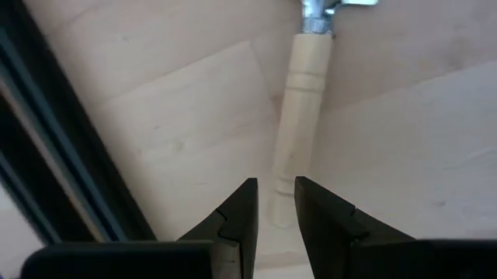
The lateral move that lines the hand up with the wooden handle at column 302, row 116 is 0.5 in right.
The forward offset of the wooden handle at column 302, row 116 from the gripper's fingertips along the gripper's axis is 0.6 in.
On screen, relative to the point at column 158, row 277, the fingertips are higher.
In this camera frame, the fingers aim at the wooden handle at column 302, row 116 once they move up.
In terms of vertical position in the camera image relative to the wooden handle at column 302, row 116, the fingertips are further down.
